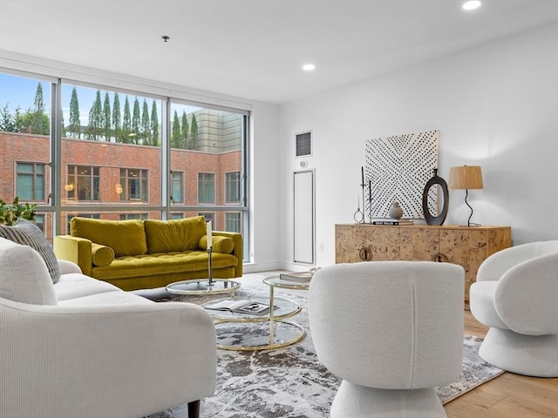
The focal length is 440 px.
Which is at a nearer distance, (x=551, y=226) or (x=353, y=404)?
(x=353, y=404)

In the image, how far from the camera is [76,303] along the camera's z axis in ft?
7.66

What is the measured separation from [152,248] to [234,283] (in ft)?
5.50

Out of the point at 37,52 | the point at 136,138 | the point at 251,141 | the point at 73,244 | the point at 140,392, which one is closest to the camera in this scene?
the point at 140,392

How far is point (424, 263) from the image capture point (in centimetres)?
159

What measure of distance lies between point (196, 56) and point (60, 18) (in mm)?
1355

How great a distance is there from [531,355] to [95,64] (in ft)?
16.1

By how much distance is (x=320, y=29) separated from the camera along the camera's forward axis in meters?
4.04

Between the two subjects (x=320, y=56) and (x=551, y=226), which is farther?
(x=320, y=56)

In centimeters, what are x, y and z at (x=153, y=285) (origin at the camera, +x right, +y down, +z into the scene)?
(-120, 72, 421)

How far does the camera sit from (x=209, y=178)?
6.33 m

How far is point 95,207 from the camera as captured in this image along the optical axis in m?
5.21

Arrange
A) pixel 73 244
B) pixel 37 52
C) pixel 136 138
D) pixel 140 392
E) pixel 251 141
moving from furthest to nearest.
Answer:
pixel 251 141 → pixel 136 138 → pixel 37 52 → pixel 73 244 → pixel 140 392

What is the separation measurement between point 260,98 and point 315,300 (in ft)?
17.1

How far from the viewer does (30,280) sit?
1.55 m

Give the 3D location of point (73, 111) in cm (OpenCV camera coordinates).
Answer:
(-237, -113, 511)

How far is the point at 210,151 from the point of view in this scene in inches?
250

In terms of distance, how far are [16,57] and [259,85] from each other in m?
2.77

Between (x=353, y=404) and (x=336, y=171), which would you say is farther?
(x=336, y=171)

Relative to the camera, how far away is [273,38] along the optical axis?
4.27m

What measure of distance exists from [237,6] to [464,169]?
100 inches

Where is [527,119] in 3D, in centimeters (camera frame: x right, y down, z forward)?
(232, -83, 414)

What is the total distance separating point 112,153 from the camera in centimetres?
537
